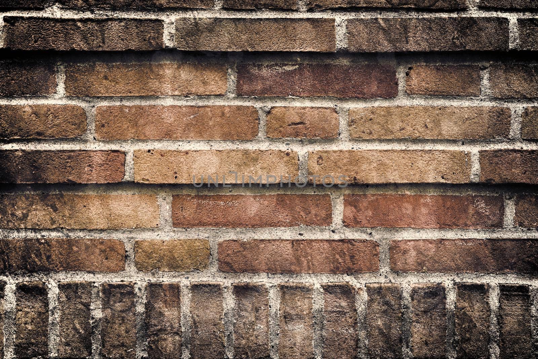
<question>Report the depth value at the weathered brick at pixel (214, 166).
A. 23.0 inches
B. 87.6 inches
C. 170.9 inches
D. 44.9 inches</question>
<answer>A. 23.0 inches</answer>
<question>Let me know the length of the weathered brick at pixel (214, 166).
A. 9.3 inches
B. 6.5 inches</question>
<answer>A. 9.3 inches</answer>
